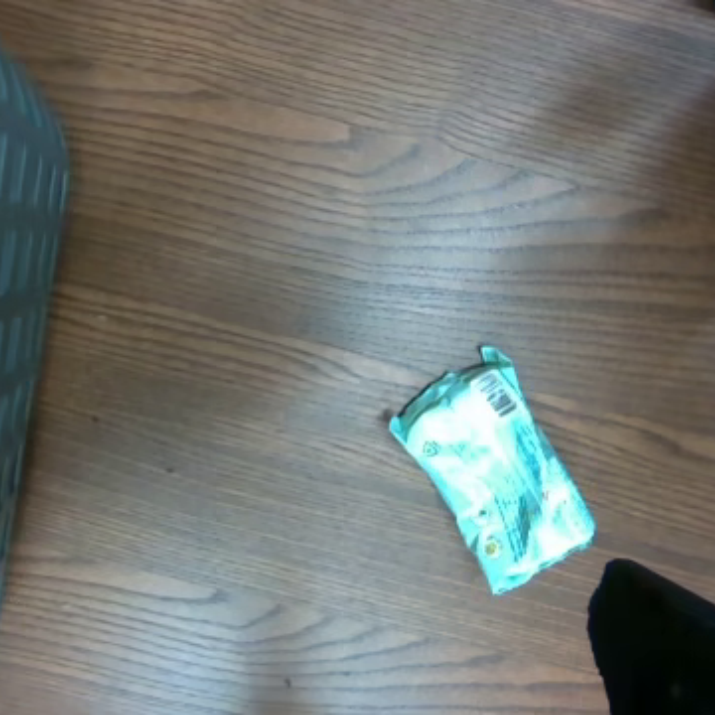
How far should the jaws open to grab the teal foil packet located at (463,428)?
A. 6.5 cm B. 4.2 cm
A. 6.5 cm
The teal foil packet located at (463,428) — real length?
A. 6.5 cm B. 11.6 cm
B. 11.6 cm
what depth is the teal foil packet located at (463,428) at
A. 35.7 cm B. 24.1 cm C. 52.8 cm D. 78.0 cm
A. 35.7 cm
